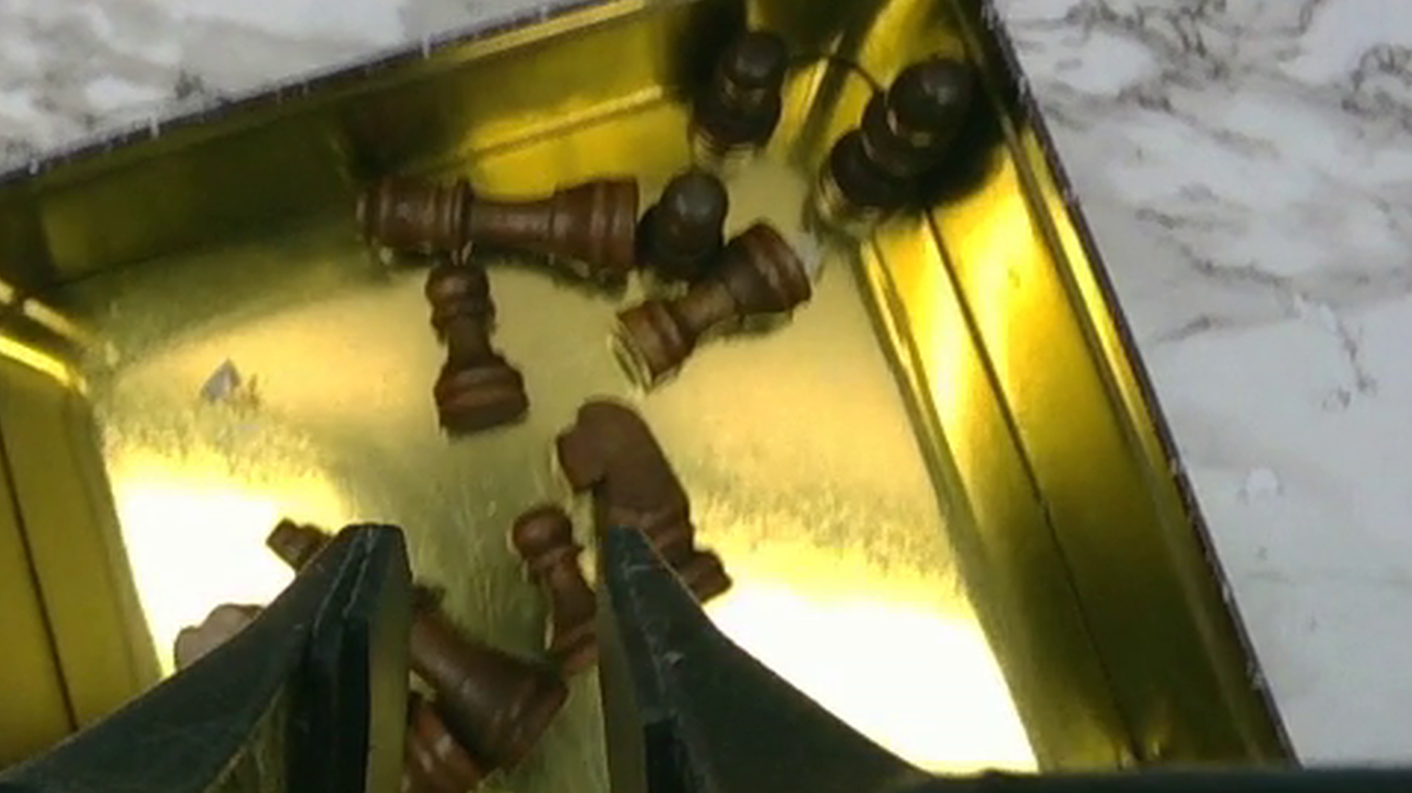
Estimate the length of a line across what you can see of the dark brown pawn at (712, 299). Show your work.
Real size ≈ 3.3 cm
Edges: (620, 349), (797, 254)
Apparent size = √((797 − 620)² + (349 − 254)²) = 201 px
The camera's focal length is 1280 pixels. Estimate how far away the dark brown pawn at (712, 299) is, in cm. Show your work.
Distance = focal length × real size / apparent size = 1280 × 3.3 / 201 = 21.0 cm
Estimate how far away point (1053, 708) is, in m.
0.215
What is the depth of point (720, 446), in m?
0.224
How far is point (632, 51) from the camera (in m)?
0.205
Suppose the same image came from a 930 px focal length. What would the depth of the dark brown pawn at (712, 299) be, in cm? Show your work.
Distance = focal length × real size / apparent size = 930 × 3.3 / 201 = 15.3 cm
